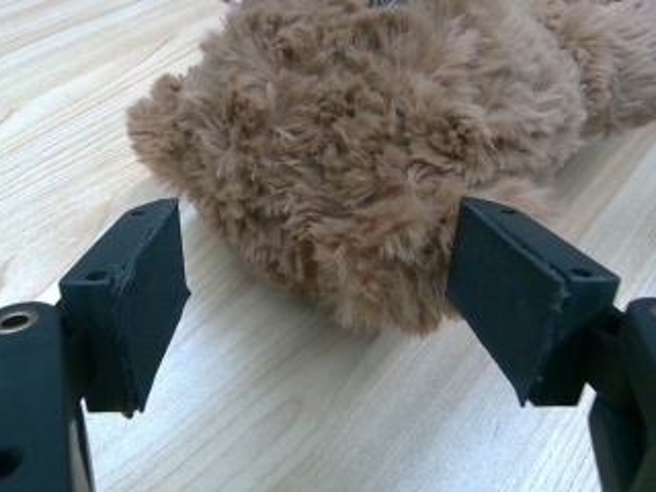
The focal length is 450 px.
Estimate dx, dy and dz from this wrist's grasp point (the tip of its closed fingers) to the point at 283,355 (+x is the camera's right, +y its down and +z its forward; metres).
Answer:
(-0.014, 0.048, 0.066)

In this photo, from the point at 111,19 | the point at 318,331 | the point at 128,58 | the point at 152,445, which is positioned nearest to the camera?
the point at 152,445

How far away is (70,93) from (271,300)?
185mm

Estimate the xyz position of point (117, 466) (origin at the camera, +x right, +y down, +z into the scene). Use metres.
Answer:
(-0.072, 0.075, 0.145)

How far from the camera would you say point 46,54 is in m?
0.27

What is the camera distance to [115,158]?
0.741ft

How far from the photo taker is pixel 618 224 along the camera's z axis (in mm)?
229

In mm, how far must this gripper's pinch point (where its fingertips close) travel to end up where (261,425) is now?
88

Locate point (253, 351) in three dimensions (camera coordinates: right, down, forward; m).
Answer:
(-0.030, 0.042, 0.173)

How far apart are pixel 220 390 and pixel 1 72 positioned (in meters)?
0.25

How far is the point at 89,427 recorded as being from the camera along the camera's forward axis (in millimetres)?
151

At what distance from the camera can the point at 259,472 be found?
0.15 metres

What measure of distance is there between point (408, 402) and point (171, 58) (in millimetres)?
250

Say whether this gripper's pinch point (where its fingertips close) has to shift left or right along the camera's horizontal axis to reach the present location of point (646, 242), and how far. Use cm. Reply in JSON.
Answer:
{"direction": "right", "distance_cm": 15.6}

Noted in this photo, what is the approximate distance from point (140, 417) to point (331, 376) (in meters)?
0.07

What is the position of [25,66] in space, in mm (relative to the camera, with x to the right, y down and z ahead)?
(-190, -113, 264)

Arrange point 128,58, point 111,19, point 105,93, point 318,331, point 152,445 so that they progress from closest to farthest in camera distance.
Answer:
point 152,445
point 318,331
point 105,93
point 128,58
point 111,19

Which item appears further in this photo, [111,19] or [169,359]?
[111,19]

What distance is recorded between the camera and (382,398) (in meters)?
0.17

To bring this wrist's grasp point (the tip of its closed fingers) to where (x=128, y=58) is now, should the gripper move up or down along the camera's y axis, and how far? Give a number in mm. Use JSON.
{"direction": "up", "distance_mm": 117}

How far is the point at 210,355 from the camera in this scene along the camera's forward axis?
0.559ft

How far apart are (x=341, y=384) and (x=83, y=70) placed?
0.809ft

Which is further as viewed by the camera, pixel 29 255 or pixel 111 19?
pixel 111 19

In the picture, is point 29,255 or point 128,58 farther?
point 128,58

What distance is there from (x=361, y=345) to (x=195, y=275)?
3.01 inches

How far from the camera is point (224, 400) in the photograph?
0.530 ft

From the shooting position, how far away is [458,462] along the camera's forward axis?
0.520ft
